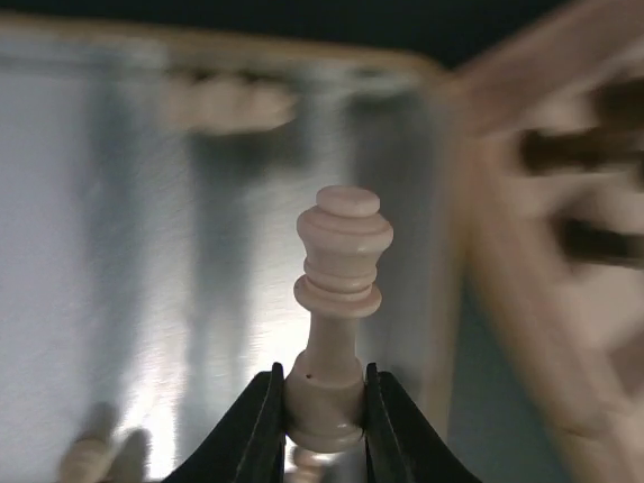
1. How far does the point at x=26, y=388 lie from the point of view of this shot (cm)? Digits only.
15.6
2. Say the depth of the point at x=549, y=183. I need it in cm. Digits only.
15.2
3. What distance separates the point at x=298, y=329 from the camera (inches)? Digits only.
6.6
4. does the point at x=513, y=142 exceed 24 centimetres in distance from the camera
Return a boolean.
false
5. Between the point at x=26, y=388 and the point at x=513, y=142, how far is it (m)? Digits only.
0.189
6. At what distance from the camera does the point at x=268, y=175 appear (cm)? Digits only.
15.7
